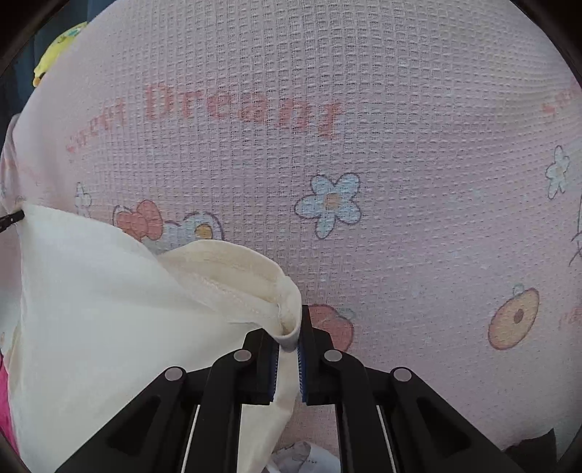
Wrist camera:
The camera depth at the spot at pixel 414,394 is 50 millimetres.
Between the spot at pixel 245,393 and the spot at pixel 414,394, the distance is 54 millimetres.
The spot at pixel 314,377 is more remote from the camera than the spot at pixel 361,419 by 22 millimetres.
Along the camera's viewing axis, the spot at pixel 245,393 is 62 millimetres out.
As the crow flies, the spot at pixel 314,377 to the spot at pixel 361,419 is 24 millimetres.
